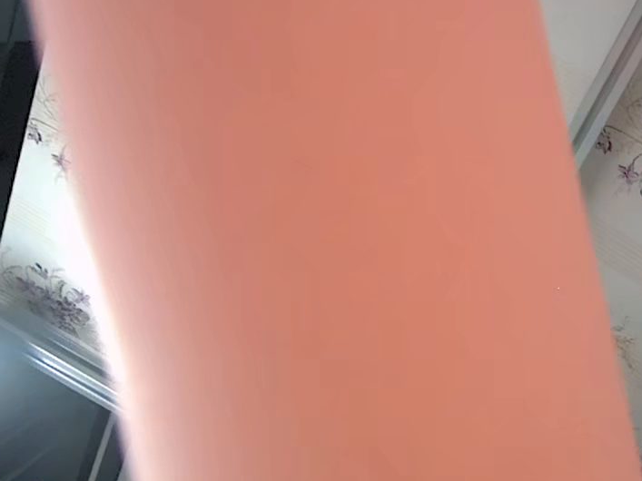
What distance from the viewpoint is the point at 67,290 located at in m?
0.912

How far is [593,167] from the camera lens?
1.912 feet

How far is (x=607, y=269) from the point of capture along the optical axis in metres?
0.608

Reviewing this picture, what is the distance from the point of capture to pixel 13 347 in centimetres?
92.3

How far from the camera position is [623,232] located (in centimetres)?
58.8
